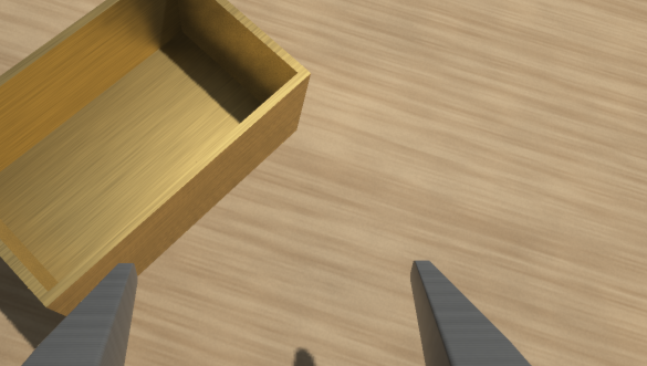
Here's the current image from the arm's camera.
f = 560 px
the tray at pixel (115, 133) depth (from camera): 200 mm
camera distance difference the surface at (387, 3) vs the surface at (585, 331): 37 mm
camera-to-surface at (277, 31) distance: 229 mm
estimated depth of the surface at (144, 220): 152 mm
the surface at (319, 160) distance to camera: 212 mm
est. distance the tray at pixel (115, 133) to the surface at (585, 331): 182 mm
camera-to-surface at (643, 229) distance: 222 mm
